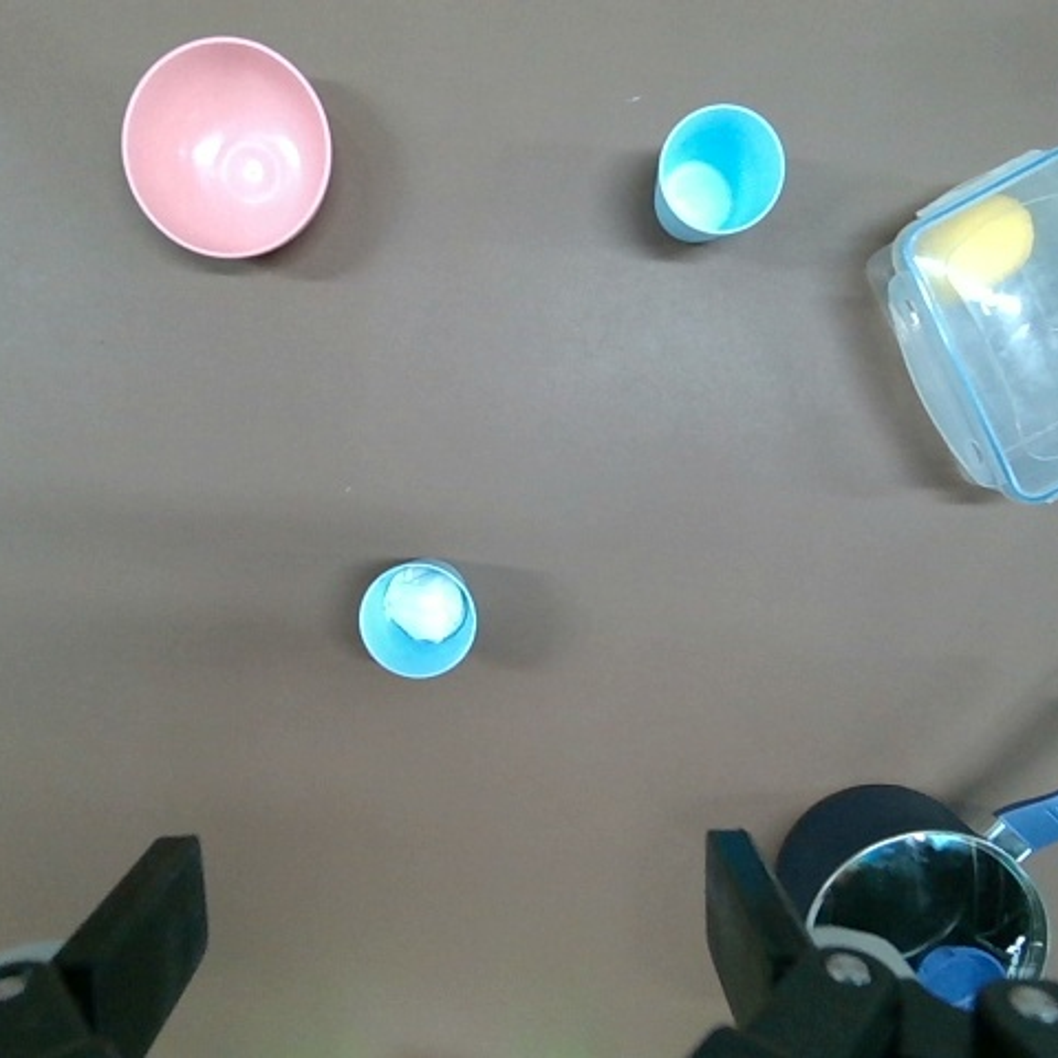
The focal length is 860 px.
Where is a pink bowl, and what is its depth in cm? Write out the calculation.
Pixel: (230, 144)
Endpoints: (122, 148), (331, 148)
Size in the image = 331 - 122 = 209 px
Actual size ≈ 13.5 cm
Depth = focal length × actual size / size in the image = 860 × 13.5 / 209 = 55.6 cm
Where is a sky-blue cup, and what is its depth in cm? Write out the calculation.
Pixel: (717, 170)
Endpoints: (720, 104), (720, 236)
Size in the image = 236 - 104 = 132 px
Actual size ≈ 8.5 cm
Depth = focal length × actual size / size in the image = 860 × 8.5 / 132 = 55.4 cm
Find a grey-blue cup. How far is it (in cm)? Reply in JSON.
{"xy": [417, 618], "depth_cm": 62.6}
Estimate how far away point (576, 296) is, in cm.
60.7
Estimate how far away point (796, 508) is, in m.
0.63
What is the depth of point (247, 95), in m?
0.57
